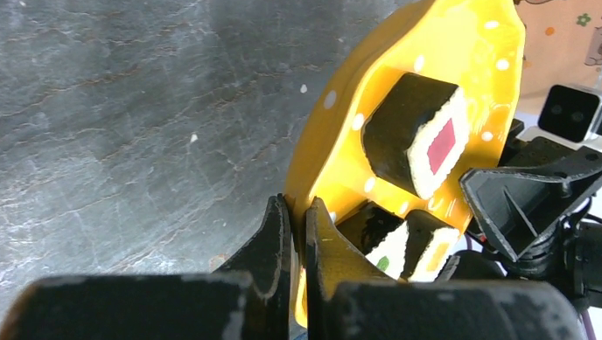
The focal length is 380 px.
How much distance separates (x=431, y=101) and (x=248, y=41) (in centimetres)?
11.7

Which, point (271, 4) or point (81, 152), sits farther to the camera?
point (271, 4)

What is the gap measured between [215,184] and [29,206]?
97mm

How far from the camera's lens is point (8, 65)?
5.20 inches

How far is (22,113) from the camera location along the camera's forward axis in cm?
14.0

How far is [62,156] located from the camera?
15.5 centimetres

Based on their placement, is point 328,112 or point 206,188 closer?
point 328,112

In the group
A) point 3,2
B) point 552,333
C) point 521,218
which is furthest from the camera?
point 521,218

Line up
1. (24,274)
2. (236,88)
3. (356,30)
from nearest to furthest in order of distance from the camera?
(24,274) < (236,88) < (356,30)

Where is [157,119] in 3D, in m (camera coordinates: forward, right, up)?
(0.185, -0.070, 0.025)

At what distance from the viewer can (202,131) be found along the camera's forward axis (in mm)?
209

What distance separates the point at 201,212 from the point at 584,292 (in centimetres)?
33.2

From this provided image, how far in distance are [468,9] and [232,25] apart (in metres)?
0.12

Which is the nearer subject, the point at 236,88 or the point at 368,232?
the point at 368,232

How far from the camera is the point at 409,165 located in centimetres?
14.9

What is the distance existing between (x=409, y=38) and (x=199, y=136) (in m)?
0.13

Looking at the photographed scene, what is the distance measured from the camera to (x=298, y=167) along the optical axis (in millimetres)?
132

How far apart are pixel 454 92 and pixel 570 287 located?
29.6 cm

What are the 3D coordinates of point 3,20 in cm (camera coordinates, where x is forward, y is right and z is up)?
(12.7, -10.2, 5.1)

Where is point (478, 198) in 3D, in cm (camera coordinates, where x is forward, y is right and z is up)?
(23.3, 11.0, -1.8)

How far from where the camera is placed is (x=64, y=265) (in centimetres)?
17.0

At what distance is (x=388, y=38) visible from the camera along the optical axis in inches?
5.08

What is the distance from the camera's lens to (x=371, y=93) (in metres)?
0.15
